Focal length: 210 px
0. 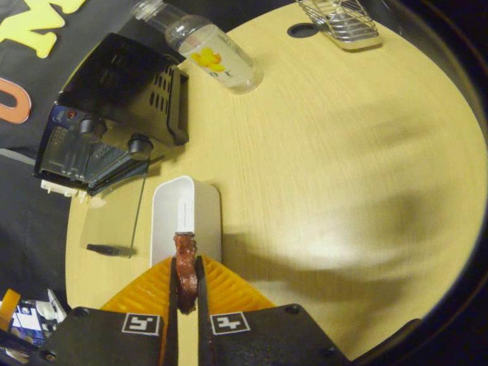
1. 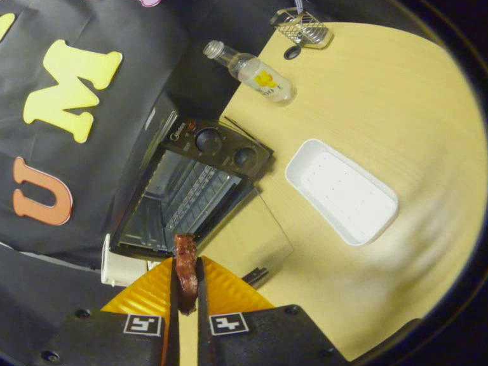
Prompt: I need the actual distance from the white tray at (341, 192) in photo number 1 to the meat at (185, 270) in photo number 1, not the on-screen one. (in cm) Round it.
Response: 23 centimeters

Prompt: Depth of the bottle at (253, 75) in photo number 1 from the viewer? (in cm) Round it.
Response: 31 centimeters

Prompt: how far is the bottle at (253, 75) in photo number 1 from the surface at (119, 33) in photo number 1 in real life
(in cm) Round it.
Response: 47 centimeters

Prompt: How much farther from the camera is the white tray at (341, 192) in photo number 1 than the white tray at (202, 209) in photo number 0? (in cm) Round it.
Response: 6 centimeters

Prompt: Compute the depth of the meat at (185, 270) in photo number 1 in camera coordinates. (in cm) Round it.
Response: 11 centimeters

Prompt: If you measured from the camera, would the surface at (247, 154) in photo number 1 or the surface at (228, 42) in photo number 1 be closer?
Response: The surface at (247, 154) in photo number 1

